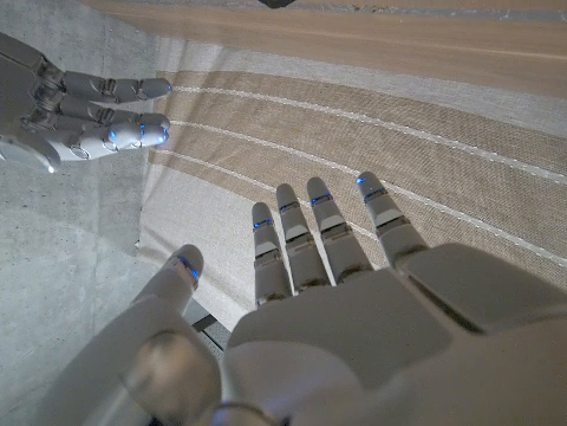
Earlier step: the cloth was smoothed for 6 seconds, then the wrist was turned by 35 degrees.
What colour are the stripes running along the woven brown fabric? The stripes are white.
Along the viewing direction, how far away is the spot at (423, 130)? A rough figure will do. roughly 549 mm
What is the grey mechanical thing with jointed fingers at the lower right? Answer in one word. Hand
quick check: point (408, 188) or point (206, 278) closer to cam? point (408, 188)
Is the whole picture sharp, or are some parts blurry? Some parts are blurry, especially the closest parts at the bottom of the picture.
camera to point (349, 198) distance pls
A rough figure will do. roughly 636 mm
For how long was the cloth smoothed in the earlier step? The cloth was smoothed for 6 seconds.
